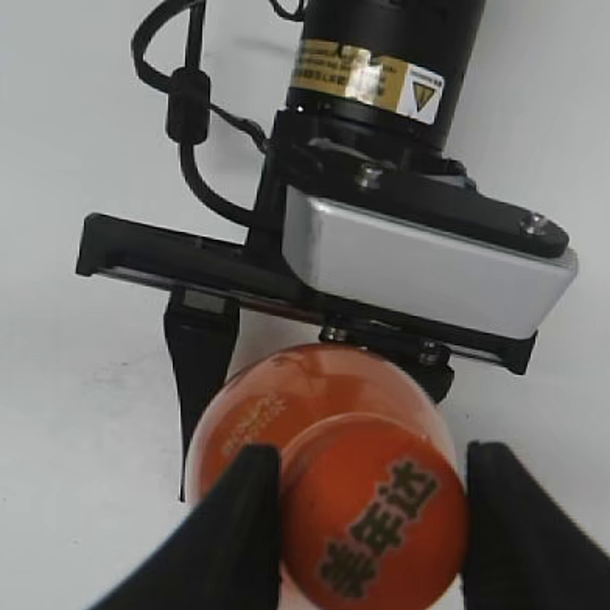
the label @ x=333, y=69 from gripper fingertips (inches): 8
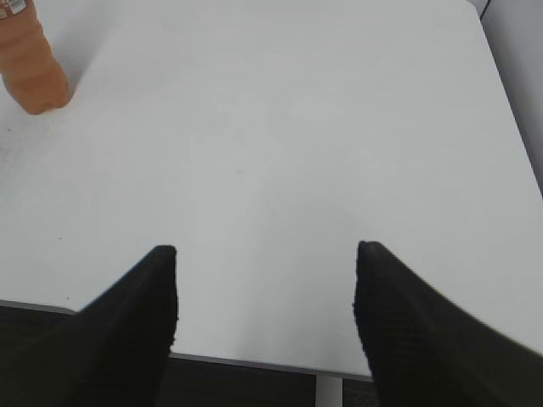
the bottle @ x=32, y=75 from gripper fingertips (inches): 17
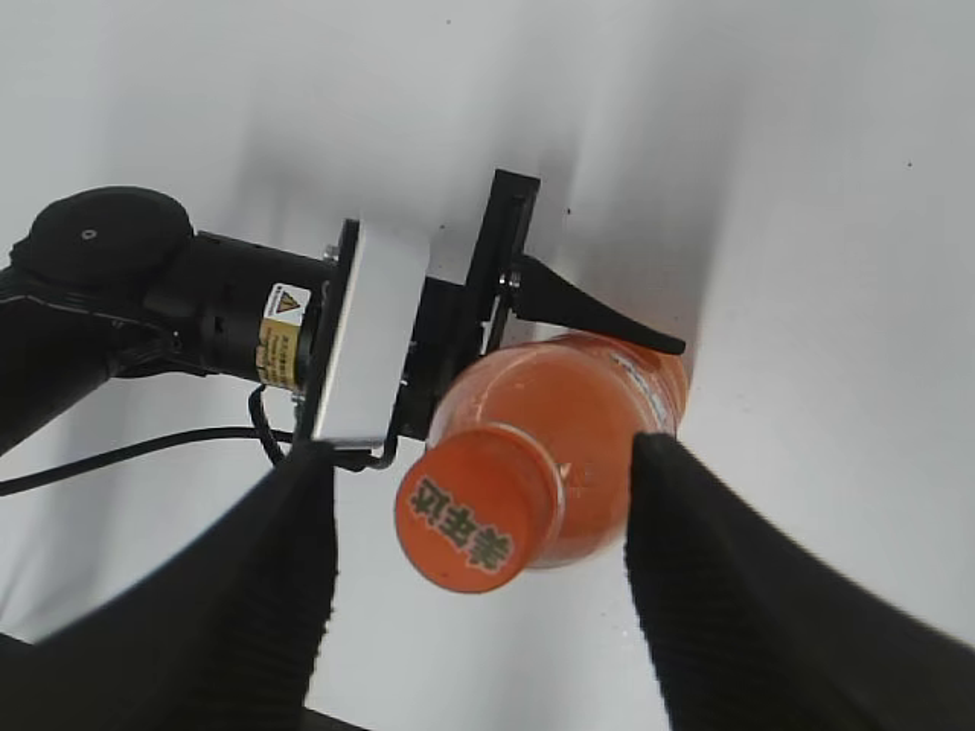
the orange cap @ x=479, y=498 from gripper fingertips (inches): 2
